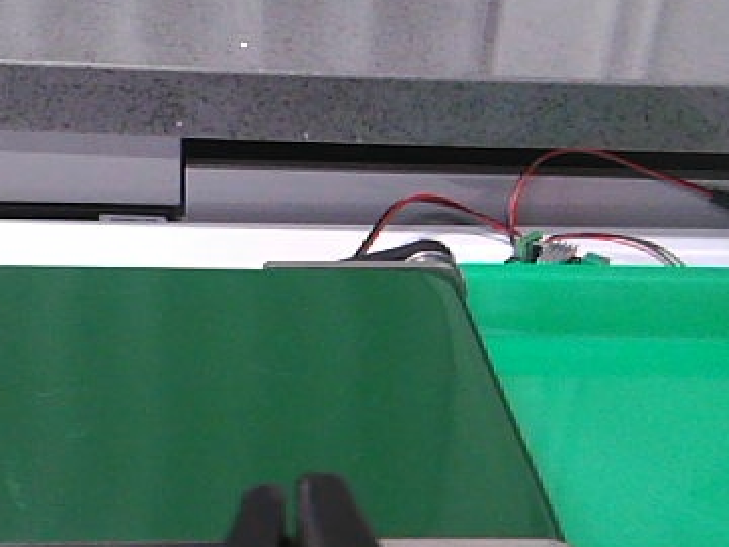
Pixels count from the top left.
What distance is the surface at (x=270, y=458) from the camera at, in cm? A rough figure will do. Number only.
29
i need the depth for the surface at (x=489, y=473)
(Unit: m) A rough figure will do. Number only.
0.29
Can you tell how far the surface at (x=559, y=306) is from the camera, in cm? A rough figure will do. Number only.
48
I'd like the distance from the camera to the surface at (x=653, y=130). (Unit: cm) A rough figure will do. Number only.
57
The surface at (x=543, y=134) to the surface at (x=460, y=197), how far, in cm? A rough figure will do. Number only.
6
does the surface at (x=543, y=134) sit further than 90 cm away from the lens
No
